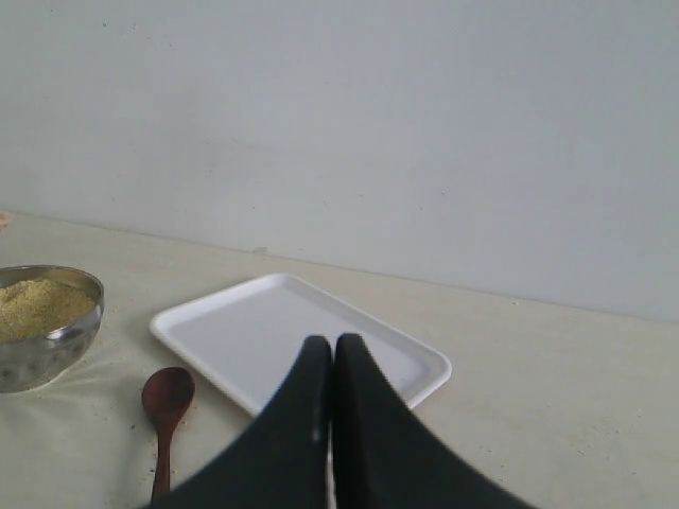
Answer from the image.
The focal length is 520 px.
Sideways, where's the spoon compared to the fingertips?
Answer:
left by 13.5 centimeters
For the metal bowl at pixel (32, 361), what's the left/right correction for the gripper?
Answer:
left by 22.4 centimeters
how far do the fingers have to go forward to get to the spoon
Answer:
25.9 centimeters
Robot self-check: advance 20 centimeters in gripper direction; still short of the metal bowl? Reply YES or NO.
Answer:
YES
Work out whether, in its camera frame, the gripper shifts up or down to point straight at the spoon.
Answer:
down
